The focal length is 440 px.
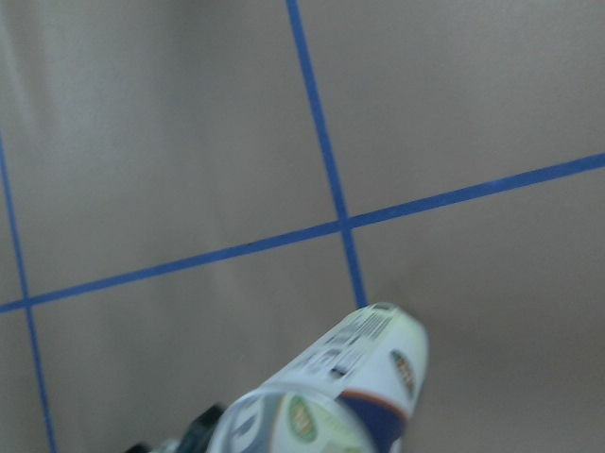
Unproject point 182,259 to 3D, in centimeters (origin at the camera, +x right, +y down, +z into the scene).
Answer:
(-11.6, 3.3, 42.3)

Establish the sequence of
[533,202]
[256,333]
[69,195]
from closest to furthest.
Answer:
[533,202], [256,333], [69,195]

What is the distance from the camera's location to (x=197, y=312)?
418mm

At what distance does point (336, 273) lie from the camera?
1.233 feet

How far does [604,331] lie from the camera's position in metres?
0.32

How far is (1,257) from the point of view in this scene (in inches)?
19.55

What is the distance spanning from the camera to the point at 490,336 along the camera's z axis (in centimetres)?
33.8

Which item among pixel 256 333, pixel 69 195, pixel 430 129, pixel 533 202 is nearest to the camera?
pixel 533 202

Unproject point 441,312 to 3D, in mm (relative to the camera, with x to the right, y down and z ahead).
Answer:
(111, 71, 349)

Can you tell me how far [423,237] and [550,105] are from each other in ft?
0.45

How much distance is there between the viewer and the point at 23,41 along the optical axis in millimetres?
485

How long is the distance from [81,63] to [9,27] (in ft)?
0.38

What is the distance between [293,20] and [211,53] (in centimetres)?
8.5

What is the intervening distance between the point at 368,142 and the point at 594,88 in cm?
16.8

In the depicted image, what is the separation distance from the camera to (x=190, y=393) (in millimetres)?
420

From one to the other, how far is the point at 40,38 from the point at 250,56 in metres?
0.26

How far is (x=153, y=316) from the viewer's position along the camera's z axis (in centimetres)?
43.3

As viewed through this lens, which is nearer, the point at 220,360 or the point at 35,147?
the point at 220,360

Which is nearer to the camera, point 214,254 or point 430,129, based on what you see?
point 430,129

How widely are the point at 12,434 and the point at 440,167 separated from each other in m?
0.54

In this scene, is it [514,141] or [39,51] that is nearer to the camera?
[514,141]

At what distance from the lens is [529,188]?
329 millimetres

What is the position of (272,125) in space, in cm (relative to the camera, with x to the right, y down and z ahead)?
(-2.7, -9.0, 39.4)
